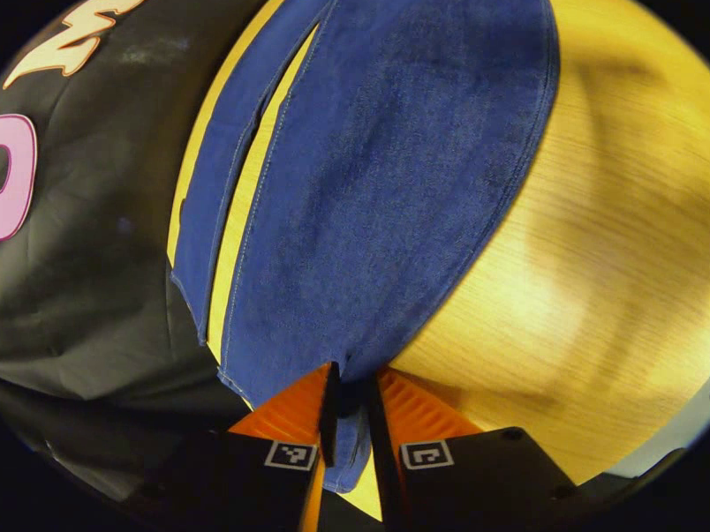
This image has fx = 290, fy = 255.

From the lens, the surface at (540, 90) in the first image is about 0.064 metres away.
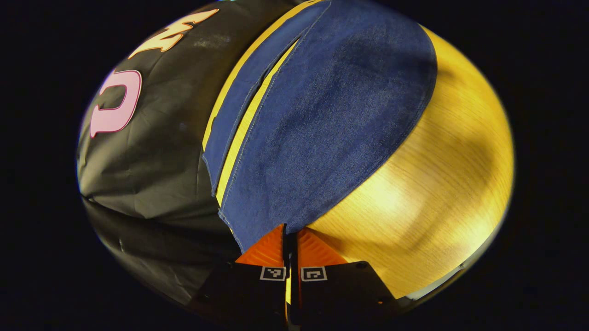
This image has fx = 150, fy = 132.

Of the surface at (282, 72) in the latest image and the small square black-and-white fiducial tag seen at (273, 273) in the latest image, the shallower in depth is the small square black-and-white fiducial tag seen at (273, 273) in the latest image.
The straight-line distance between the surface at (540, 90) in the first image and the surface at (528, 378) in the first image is 0.117 metres.
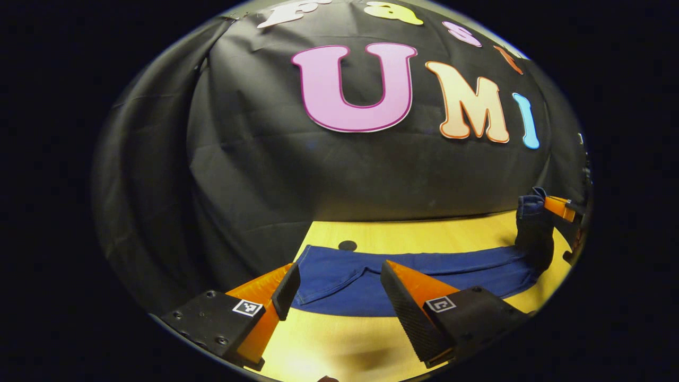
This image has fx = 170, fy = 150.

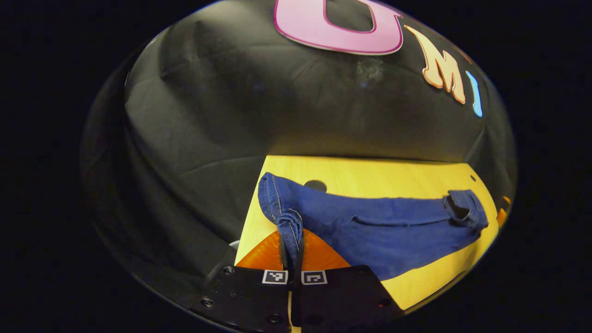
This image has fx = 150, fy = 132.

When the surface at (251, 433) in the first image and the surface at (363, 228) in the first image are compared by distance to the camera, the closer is the surface at (251, 433) in the first image.
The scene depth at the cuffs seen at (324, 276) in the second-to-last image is 0.346 metres.
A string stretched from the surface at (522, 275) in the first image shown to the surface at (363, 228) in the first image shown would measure 0.072 metres.
